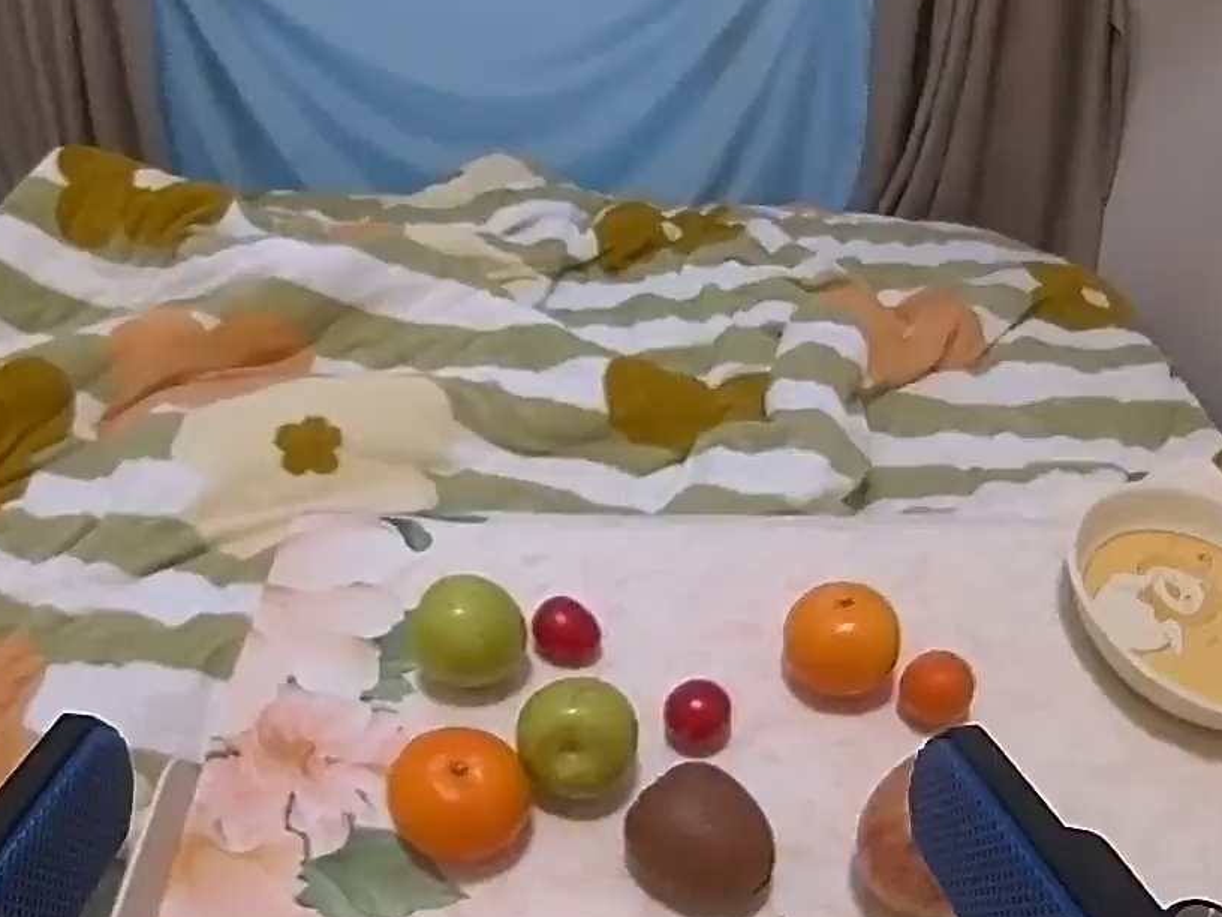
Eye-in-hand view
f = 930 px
The width across the apple at pixel (577, 731) works out to 51 mm.
